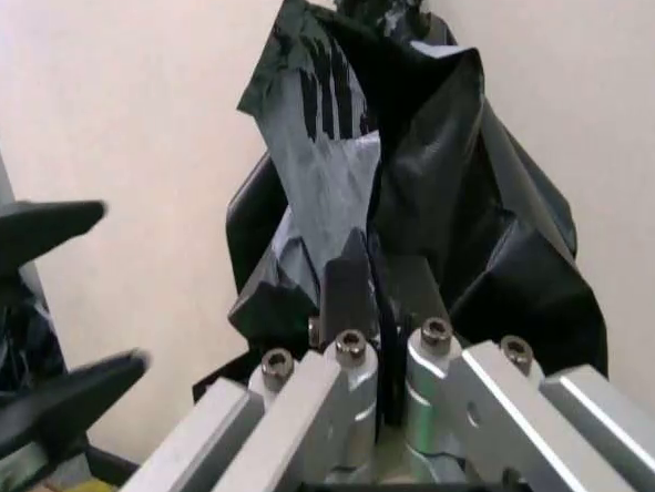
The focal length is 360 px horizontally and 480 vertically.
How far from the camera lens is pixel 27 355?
888 mm

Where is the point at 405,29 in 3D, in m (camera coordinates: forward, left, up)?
(0.250, -0.054, 0.114)

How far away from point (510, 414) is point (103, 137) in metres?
0.52

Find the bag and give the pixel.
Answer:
(443, 196)

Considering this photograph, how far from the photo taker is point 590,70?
256 mm

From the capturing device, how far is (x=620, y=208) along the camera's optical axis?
10.75 inches

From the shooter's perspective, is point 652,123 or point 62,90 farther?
point 62,90

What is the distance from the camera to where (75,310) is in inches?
23.23

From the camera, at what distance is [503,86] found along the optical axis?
279 millimetres

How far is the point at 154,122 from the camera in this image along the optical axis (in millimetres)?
416

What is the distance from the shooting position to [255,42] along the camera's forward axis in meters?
0.34

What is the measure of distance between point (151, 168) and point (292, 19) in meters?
0.37

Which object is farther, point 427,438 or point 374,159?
point 374,159

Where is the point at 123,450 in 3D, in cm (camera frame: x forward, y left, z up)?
(66.7, 38.1, -28.6)

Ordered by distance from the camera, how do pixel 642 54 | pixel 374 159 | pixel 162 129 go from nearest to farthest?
pixel 374 159 < pixel 642 54 < pixel 162 129

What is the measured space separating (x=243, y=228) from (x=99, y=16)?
0.27 metres

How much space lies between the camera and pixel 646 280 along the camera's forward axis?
28.0 cm
